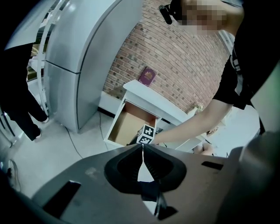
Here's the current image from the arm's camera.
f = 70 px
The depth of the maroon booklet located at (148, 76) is 0.78 metres.
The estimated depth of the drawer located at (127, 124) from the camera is 0.50 metres.
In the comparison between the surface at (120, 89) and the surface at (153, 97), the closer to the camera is the surface at (153, 97).
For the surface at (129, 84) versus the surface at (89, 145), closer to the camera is the surface at (129, 84).
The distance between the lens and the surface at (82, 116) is 0.59 metres.
